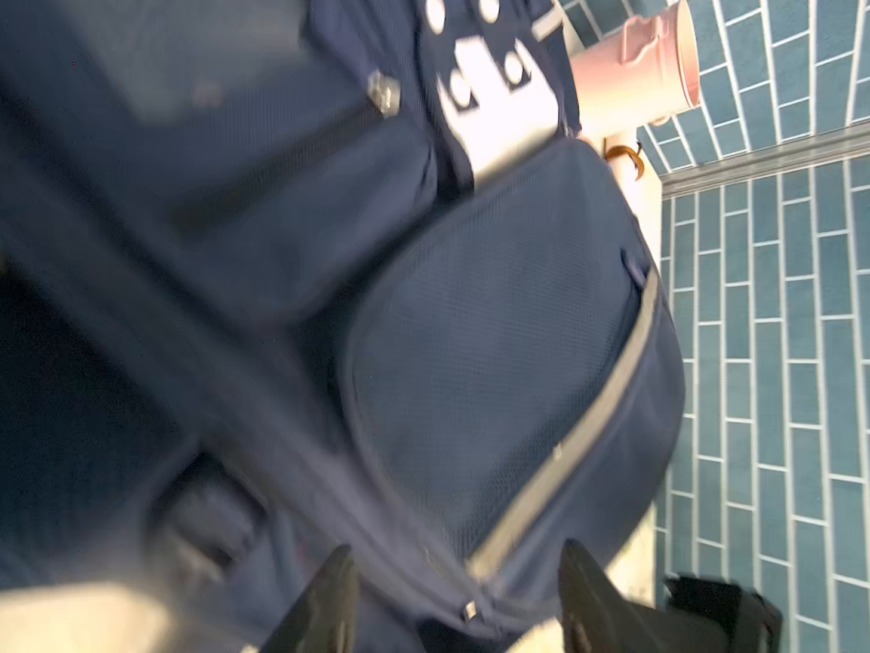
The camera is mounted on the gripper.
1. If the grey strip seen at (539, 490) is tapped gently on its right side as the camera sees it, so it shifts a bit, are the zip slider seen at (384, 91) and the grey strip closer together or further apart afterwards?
closer together
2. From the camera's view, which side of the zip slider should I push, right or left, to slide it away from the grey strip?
right
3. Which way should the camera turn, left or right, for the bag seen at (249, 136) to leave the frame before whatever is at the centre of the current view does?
right
